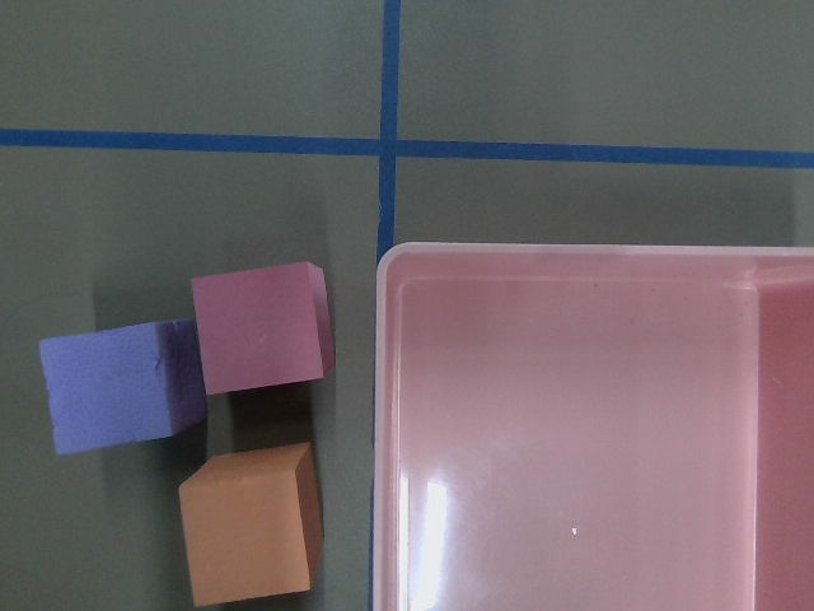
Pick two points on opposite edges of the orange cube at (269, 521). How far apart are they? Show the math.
Actual span ≈ 7.4 cm
Endpoints: (185, 534), (320, 514)
Apparent span = sqrt((320 - 185)^2 + (534 - 514)^2) = 136 px
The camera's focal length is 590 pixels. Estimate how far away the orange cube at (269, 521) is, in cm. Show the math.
Distance = focal length * actual span / apparent span = 590 * 7.4 / 136 = 32.1 cm
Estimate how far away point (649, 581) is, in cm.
36.5
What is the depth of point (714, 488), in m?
0.367
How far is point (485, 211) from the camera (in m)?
0.364
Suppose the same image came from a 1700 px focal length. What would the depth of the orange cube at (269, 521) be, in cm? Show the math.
Distance = focal length * actual span / apparent span = 1700 * 7.4 / 136 = 92.5 cm
